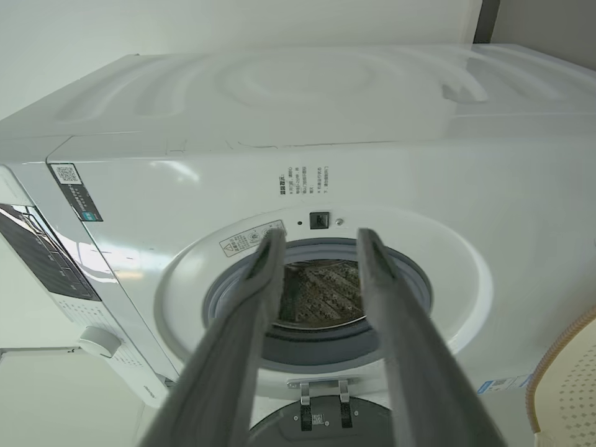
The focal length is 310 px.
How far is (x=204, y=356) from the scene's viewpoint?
0.071 meters

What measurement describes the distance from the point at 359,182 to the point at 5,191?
0.346 meters

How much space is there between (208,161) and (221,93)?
0.179m

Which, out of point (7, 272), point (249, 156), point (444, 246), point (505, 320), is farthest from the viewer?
point (7, 272)

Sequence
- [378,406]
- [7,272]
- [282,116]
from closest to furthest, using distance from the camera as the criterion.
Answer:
1. [282,116]
2. [378,406]
3. [7,272]

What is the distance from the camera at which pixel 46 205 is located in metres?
0.311

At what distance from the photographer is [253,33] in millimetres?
732

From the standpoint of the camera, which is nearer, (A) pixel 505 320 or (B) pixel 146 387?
(A) pixel 505 320

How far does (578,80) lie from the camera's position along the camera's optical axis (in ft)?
1.391

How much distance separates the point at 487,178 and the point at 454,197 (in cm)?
3.5

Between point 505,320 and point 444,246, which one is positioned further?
point 505,320

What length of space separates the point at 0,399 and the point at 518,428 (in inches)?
75.78

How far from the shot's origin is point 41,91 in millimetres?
769

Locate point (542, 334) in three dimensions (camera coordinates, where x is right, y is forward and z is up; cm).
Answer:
(42.5, 49.9, -19.4)

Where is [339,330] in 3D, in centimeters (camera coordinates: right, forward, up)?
(8.6, 63.7, -22.3)

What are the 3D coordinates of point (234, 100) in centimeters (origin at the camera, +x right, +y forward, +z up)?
(-7.9, 38.4, 15.3)

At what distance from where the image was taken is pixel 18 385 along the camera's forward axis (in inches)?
53.37

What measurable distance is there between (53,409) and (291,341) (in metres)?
1.291

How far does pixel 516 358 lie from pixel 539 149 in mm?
466

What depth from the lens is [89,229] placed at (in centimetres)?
32.9

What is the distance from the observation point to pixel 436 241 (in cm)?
37.4

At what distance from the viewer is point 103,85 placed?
46.5 cm

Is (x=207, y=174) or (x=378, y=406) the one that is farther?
(x=378, y=406)
